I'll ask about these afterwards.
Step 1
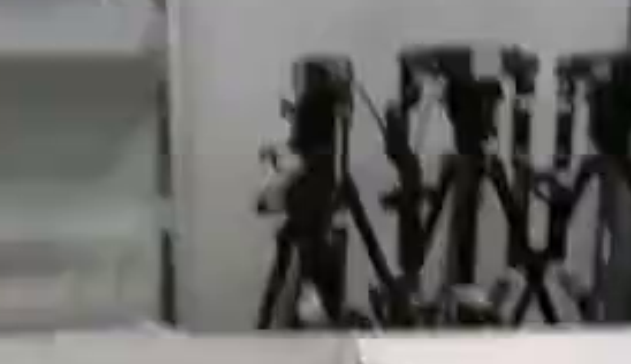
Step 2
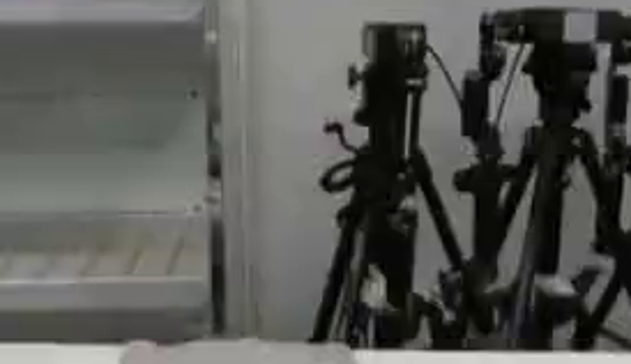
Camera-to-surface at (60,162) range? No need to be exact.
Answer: It's 4 ft away.
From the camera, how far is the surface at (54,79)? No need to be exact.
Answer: The surface at (54,79) sits about 4 ft away.
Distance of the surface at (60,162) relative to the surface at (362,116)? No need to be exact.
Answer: Roughly 2 ft in a straight line.
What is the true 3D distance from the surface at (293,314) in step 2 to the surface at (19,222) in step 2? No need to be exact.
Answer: Roughly 2 ft.
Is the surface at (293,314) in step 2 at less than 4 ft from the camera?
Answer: No.
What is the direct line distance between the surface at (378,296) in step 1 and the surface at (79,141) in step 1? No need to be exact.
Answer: It comes to 2 ft.
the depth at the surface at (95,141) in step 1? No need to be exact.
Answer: Close to 5 ft.
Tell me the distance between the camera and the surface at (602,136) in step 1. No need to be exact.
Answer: The surface at (602,136) in step 1 sits about 4 ft away.
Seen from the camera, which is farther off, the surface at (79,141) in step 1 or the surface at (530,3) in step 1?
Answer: The surface at (530,3) in step 1 is farther.
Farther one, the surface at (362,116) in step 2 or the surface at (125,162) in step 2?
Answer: It's the surface at (125,162) in step 2.
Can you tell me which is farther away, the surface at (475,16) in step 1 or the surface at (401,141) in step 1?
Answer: The surface at (475,16) in step 1 is deeper.
